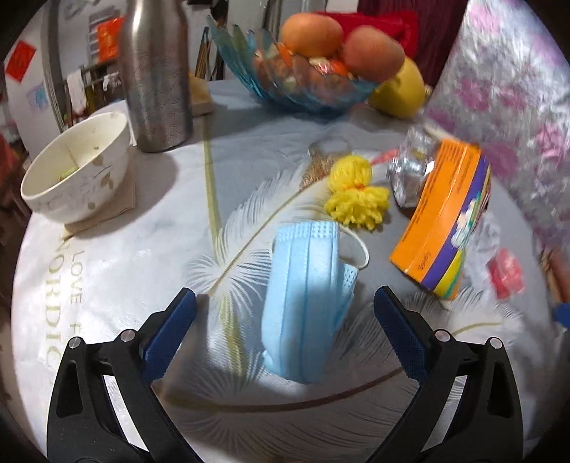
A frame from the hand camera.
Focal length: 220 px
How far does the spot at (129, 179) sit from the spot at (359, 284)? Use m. about 0.211 meters
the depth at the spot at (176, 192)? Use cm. about 16.3 centimeters
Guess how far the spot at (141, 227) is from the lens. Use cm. about 13.7 centimeters
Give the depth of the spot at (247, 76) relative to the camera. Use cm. about 22.5 centimeters
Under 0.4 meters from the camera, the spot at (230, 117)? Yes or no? yes
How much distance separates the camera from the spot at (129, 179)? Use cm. about 16.2 centimeters
